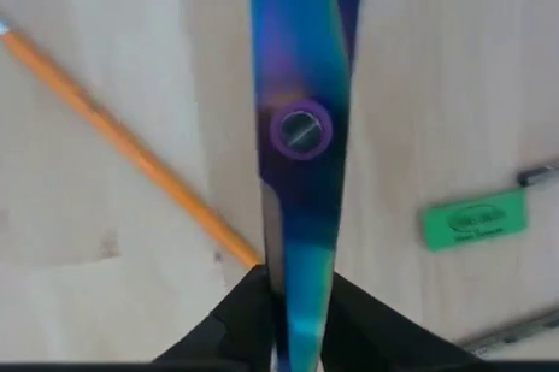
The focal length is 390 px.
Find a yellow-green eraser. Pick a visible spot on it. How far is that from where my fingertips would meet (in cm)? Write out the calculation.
Where the fingertips would meet: pixel (294, 284), depth ≈ 11.0 cm
Yellow-green eraser: pixel (463, 223), depth ≈ 16.9 cm
Forward = object depth - fingertip depth = 16.9 - 11.0 = 5.9 cm
Right of the fingertips ≈ 7.9 cm
Down from the fingertips ≈ -1.6 cm
Straight-line distance = sqrt(forward^2 + right^2 + down^2) = sqrt(5.9^2 + 7.9^2 + (-1.6)^2) = 10.0 cm
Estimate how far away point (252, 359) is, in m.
0.061
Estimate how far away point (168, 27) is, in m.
0.158
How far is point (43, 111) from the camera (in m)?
0.164
